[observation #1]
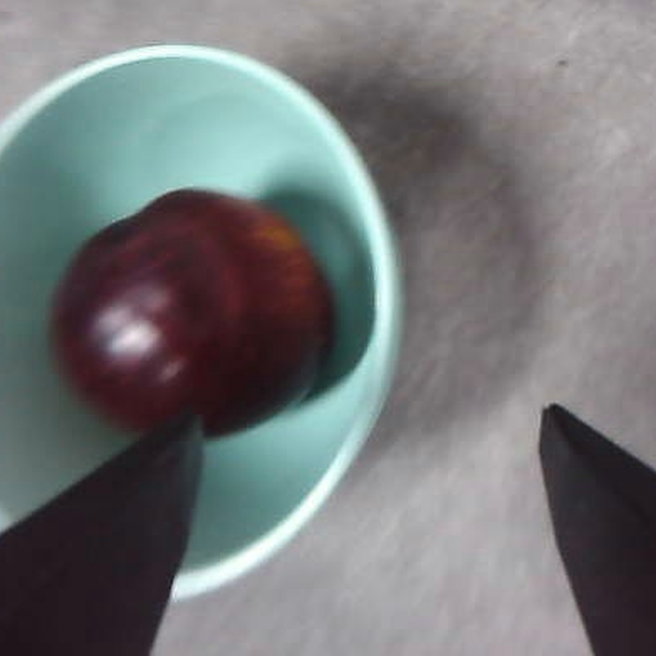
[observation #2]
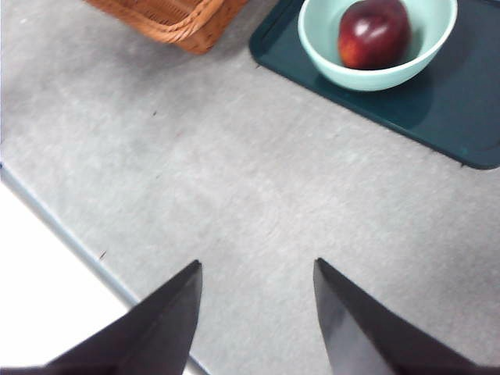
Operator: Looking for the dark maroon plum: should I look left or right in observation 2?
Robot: right
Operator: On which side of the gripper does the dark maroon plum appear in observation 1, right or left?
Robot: left
